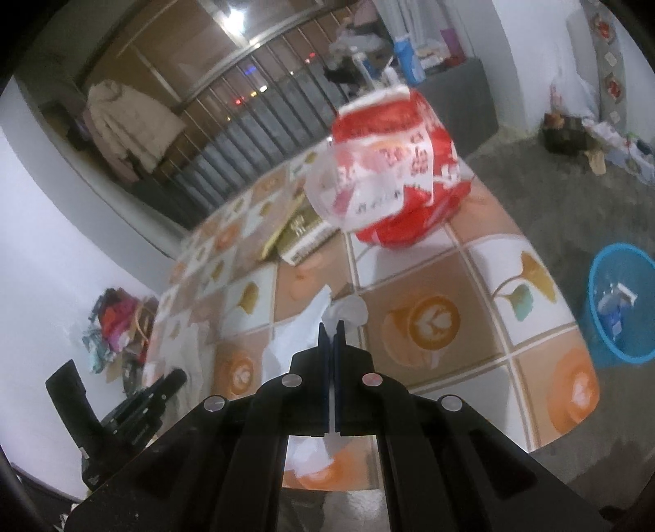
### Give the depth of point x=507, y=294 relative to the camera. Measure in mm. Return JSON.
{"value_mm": 134}

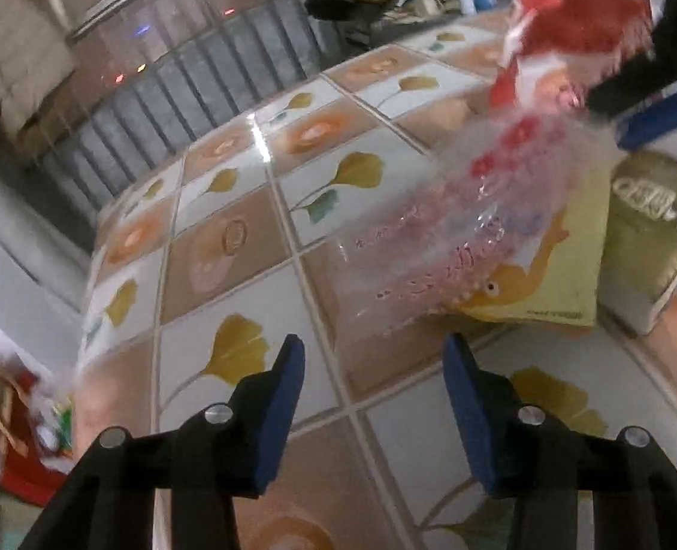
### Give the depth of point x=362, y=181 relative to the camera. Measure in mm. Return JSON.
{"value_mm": 231}

